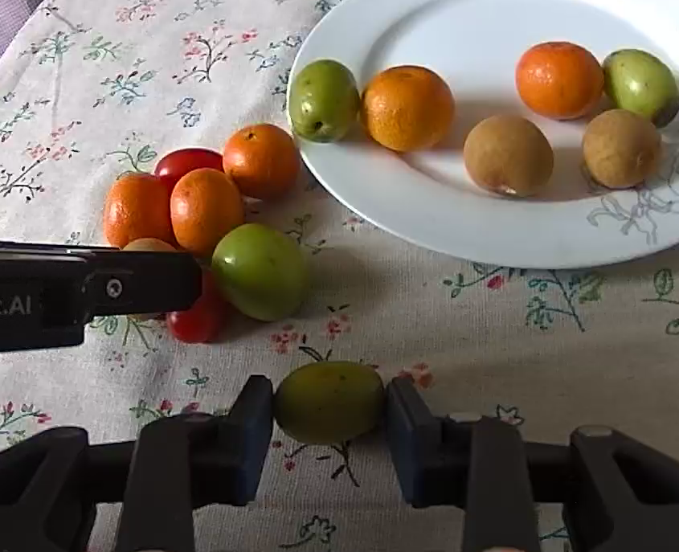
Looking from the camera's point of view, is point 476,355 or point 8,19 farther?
point 8,19

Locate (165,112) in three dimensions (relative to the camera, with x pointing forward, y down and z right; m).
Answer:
(0.286, -0.082, -0.088)

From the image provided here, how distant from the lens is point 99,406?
0.645 ft

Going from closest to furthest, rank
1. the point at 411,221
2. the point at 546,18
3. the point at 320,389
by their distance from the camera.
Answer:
the point at 320,389
the point at 411,221
the point at 546,18

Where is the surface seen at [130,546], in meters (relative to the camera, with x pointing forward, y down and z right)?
(0.061, 0.031, -0.024)

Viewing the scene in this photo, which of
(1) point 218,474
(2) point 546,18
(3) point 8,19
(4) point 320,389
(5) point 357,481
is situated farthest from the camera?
(3) point 8,19

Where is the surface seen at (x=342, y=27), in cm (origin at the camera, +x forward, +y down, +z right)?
(26.7, -11.8, 0.2)

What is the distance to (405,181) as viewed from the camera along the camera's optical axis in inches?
8.26

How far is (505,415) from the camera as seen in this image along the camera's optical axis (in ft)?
0.542

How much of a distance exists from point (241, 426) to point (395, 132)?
13.3cm

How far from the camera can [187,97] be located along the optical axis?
288 mm

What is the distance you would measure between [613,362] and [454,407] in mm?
50

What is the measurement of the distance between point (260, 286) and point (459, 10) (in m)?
0.178

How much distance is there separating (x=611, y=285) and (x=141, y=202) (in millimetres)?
169

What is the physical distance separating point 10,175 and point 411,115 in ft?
0.737

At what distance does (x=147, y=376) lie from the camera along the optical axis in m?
0.200

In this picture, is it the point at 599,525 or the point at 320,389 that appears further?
the point at 320,389

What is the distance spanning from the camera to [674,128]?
203 mm

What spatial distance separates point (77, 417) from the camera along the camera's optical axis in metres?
0.196

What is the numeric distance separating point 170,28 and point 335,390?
0.942 feet

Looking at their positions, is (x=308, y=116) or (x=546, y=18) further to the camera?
(x=546, y=18)

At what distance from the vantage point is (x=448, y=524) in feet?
0.493

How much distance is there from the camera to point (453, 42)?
0.257 m
